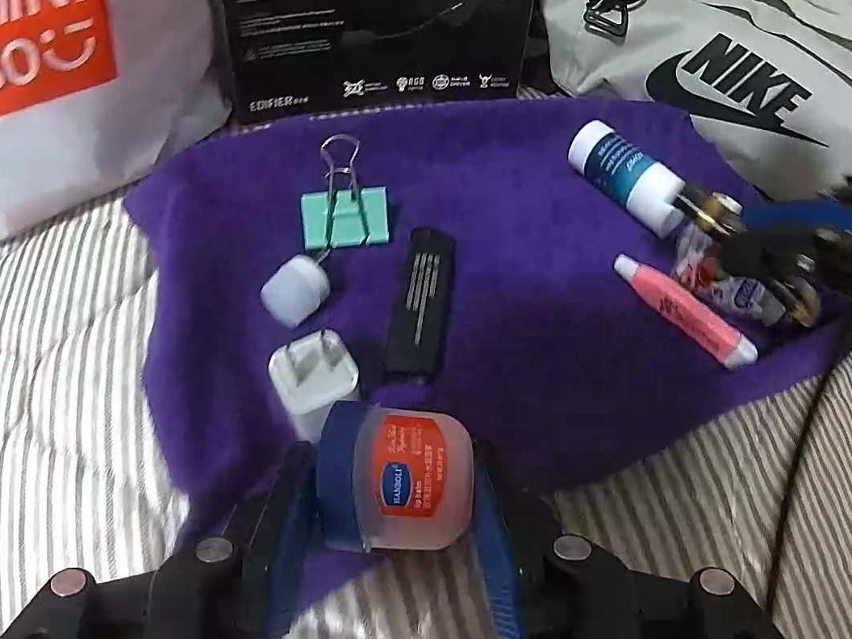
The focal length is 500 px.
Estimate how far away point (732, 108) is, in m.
0.262
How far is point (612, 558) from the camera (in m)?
0.073
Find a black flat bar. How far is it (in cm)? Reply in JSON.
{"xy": [422, 302], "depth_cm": 21.0}
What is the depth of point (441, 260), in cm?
22.4
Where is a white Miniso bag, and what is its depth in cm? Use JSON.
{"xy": [35, 11], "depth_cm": 14.7}
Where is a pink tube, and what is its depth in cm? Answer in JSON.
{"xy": [685, 308], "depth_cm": 20.9}
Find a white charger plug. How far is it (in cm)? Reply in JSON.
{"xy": [313, 387], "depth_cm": 16.7}
